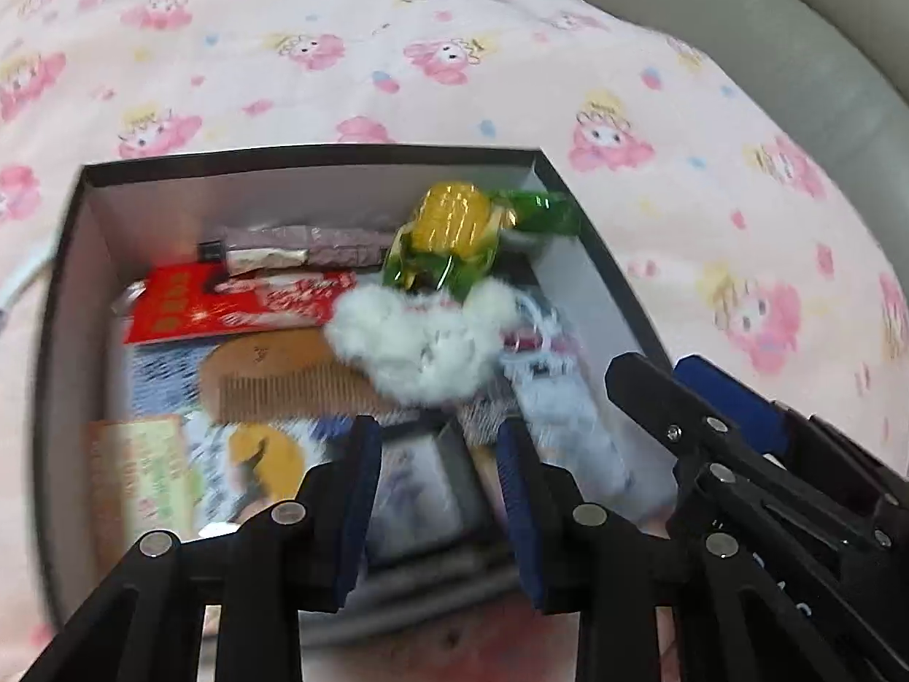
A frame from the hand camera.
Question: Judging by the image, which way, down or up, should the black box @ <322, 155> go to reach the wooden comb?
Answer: Down.

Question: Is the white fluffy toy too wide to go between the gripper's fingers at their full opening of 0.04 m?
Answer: Yes.

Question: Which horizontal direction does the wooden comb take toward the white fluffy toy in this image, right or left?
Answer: Right.

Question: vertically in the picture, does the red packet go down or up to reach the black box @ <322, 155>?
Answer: Up.

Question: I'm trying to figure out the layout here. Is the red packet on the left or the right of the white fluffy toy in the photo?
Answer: Left.

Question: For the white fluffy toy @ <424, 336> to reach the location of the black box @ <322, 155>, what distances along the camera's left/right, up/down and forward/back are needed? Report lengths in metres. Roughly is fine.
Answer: Left 0.06 m; up 0.10 m; forward 0.02 m.

